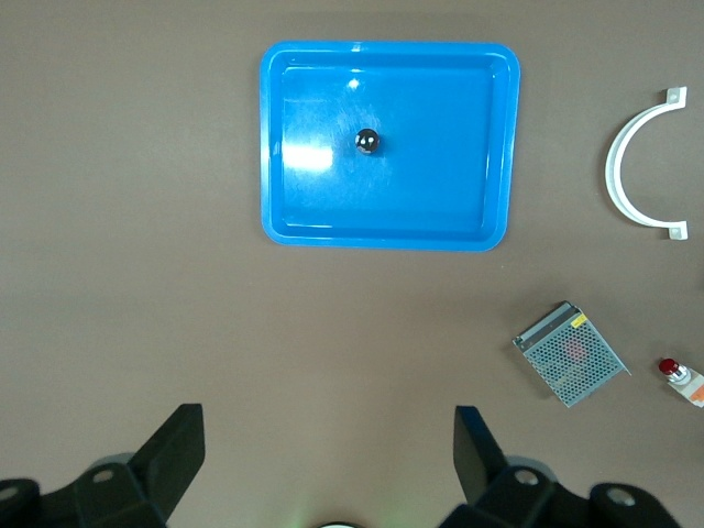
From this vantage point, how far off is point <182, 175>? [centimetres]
Depth: 60.7 centimetres.
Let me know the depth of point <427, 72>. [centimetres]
56.4 centimetres.
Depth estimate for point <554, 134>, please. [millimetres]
About 574 millimetres.
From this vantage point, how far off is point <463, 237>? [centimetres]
Point <463, 237> sits about 59.2 centimetres away.
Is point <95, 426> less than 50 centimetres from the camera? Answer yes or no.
no
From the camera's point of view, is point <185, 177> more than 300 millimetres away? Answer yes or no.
yes
